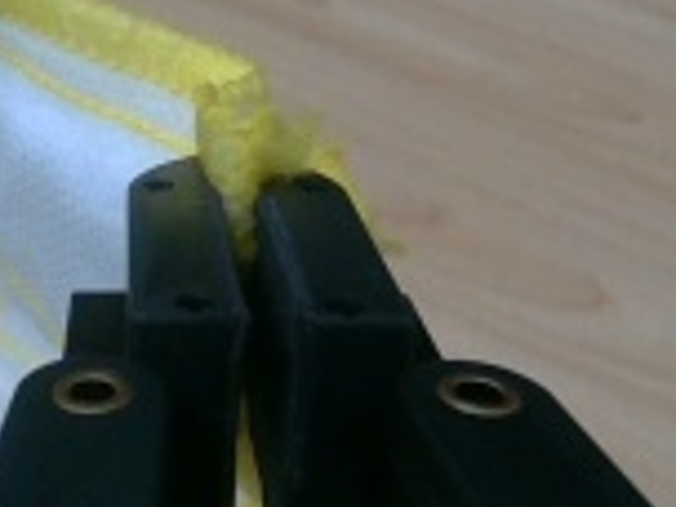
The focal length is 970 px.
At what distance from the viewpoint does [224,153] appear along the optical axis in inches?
3.58

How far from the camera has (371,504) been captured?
0.247 ft

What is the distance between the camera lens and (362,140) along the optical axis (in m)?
0.273

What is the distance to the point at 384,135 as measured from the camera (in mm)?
274

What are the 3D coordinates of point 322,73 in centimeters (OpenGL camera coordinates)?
(-0.5, 5.4, -29.1)

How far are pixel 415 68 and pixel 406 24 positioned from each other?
2.1 cm

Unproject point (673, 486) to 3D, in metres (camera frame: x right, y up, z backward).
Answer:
(0.065, -0.046, -0.214)

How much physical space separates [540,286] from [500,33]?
9.7 centimetres

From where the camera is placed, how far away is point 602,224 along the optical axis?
258 mm

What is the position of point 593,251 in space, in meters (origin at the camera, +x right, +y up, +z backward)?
(0.060, 0.001, -0.252)

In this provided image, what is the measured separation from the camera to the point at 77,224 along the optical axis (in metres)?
0.105

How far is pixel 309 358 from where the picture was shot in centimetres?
6.9

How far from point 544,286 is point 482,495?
0.190 m

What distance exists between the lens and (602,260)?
0.820 ft

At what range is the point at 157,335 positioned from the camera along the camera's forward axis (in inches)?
2.62

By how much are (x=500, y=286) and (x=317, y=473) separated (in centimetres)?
17.5
